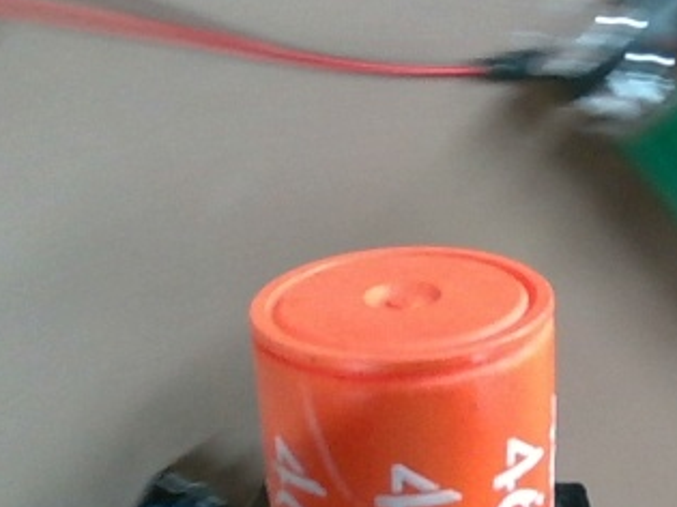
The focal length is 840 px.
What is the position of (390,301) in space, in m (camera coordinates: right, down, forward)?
(0.008, 0.007, 0.127)

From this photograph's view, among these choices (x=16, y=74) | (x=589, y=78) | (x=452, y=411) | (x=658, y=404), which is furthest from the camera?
(x=658, y=404)

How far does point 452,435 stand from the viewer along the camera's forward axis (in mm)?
111

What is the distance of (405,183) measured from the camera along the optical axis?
280mm

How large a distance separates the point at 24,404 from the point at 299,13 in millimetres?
157

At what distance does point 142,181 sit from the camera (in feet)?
0.912

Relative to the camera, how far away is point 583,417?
0.304 meters

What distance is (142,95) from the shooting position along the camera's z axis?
271mm

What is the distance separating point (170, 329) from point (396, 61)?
0.116 m

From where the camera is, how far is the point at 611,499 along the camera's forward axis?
1.026 feet

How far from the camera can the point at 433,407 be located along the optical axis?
0.110 meters

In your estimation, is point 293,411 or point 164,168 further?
point 164,168

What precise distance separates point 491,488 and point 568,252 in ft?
0.606

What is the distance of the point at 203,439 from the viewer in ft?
0.987

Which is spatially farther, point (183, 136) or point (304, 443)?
point (183, 136)

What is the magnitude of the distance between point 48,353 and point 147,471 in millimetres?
53

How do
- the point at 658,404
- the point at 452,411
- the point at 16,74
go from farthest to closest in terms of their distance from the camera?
the point at 658,404 > the point at 16,74 > the point at 452,411

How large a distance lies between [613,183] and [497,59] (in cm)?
6.1

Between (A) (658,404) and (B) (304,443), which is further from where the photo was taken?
(A) (658,404)

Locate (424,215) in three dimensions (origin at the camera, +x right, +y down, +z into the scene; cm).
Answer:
(3.0, -1.3, 28.3)

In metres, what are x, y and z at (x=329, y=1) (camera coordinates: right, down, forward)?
(-0.002, -0.080, 0.265)

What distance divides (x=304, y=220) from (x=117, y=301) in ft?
0.216

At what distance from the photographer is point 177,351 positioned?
11.51 inches
